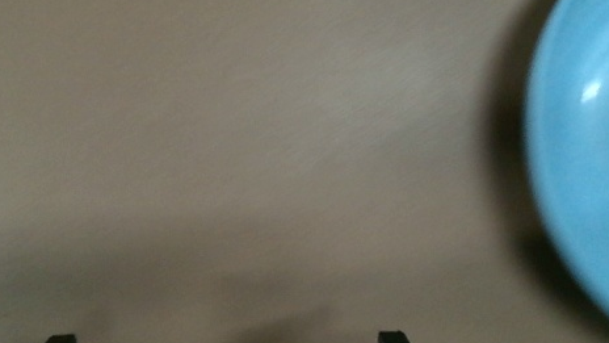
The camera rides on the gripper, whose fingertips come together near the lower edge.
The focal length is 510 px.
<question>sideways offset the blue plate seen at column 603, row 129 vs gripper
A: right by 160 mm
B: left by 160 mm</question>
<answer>A</answer>
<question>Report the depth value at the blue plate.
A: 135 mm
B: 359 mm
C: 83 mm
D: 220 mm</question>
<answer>D</answer>
